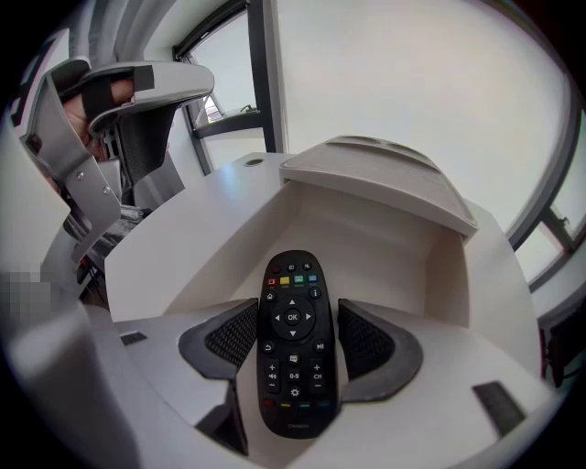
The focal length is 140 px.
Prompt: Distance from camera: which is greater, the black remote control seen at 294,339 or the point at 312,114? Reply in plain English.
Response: The point at 312,114, it's more distant.

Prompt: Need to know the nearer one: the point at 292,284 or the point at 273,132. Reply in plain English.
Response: The point at 292,284 is closest.

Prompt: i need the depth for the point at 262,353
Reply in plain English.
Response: Its depth is about 83 mm.

